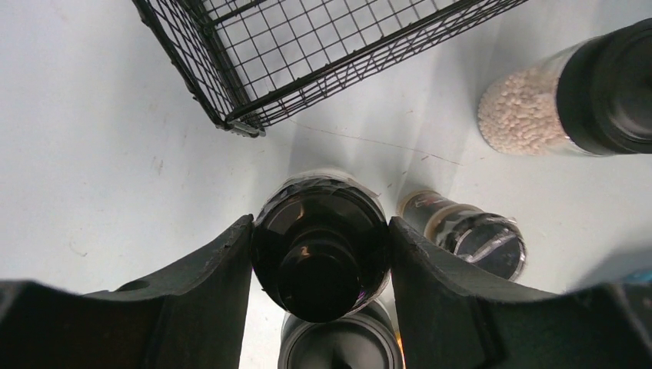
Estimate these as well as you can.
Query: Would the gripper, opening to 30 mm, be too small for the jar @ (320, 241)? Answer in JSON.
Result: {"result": true}
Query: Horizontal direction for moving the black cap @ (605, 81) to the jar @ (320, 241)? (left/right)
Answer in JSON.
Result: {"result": "left"}
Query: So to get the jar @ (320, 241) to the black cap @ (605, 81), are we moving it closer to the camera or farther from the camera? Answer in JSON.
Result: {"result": "farther"}
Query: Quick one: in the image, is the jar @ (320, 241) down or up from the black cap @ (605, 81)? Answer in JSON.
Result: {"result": "down"}
